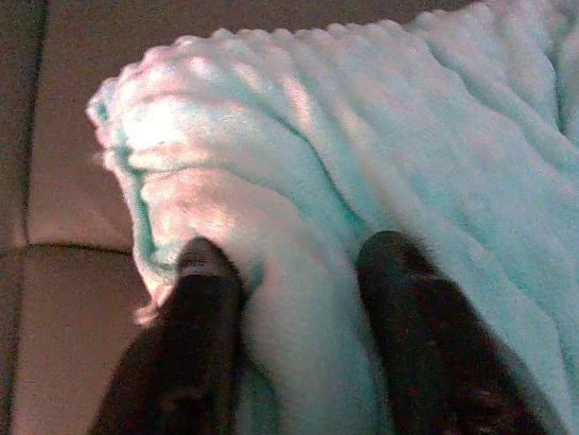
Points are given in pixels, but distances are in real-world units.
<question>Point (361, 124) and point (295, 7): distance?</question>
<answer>Best guess: 22.3 centimeters.</answer>
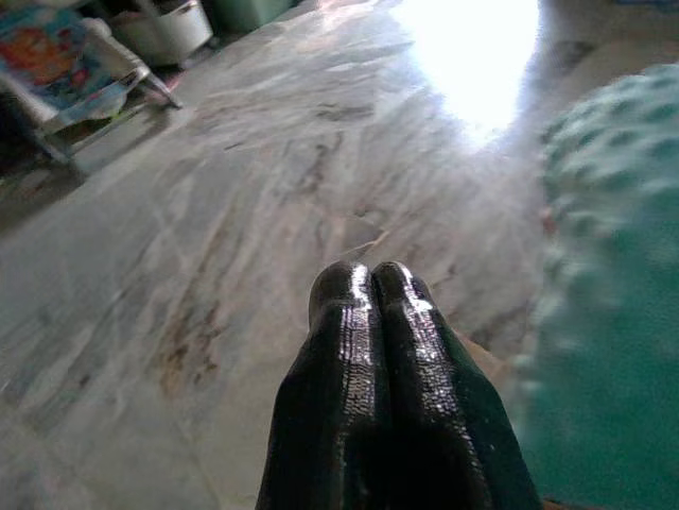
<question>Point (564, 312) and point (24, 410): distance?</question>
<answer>Best guess: 99.5 centimeters.</answer>
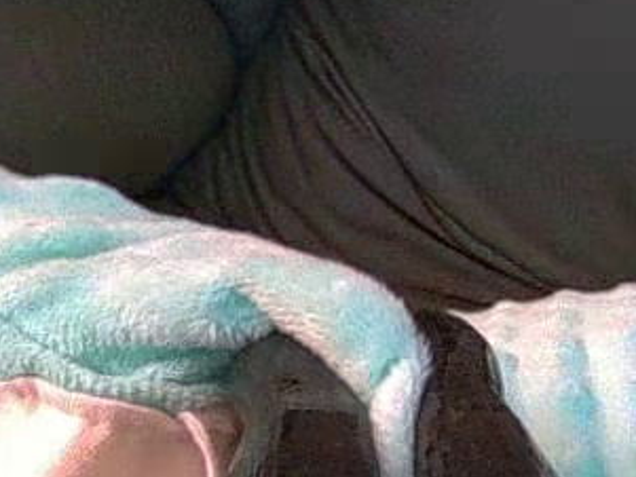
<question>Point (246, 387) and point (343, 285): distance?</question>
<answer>Best guess: 1.6 centimeters.</answer>
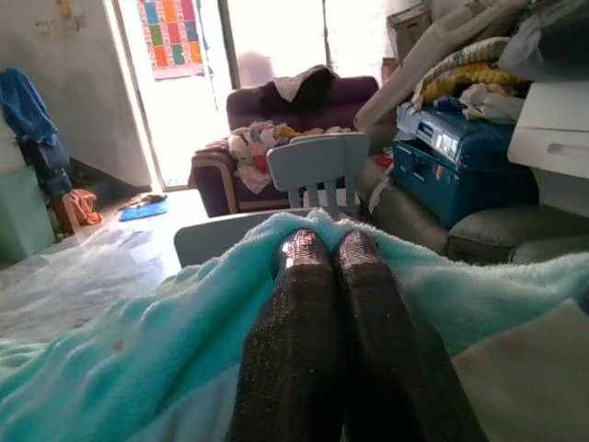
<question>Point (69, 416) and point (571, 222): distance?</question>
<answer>Best guess: 100.7 centimeters.</answer>
